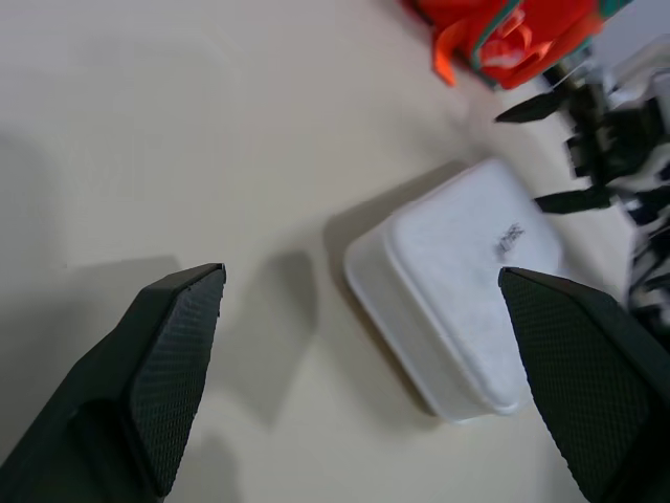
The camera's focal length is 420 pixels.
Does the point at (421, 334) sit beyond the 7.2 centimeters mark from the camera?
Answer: yes
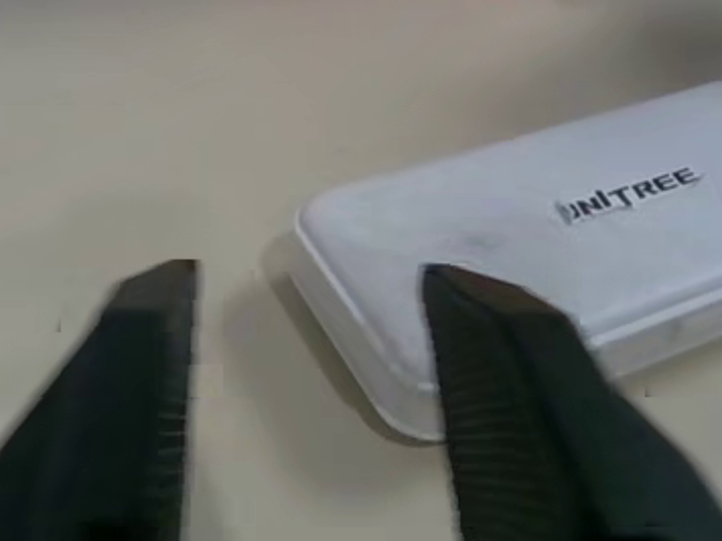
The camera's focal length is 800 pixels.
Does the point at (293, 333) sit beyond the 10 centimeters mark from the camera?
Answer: yes
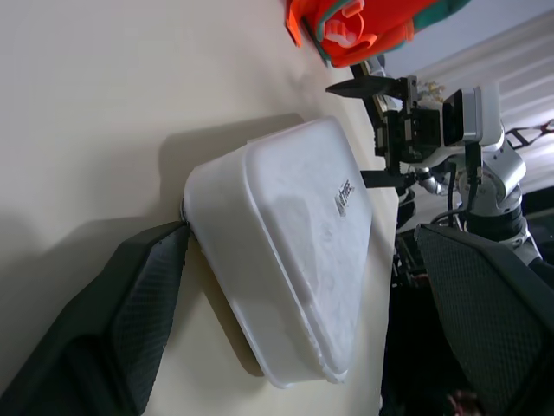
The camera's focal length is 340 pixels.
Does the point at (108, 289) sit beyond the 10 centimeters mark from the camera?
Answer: no
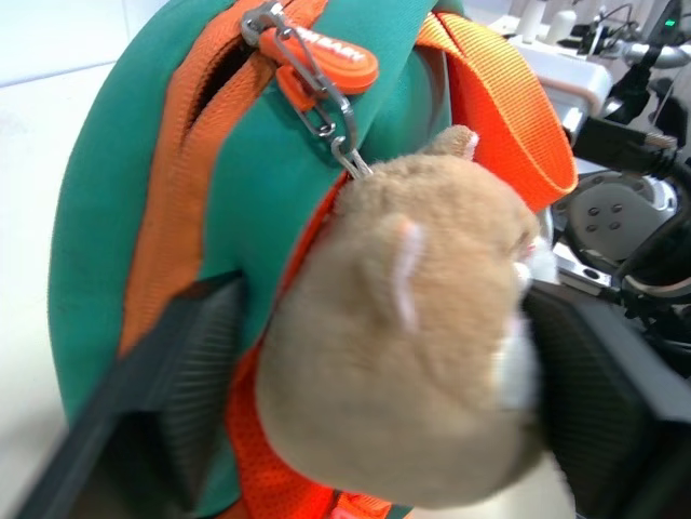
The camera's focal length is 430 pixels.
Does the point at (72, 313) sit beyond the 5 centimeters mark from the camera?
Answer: yes
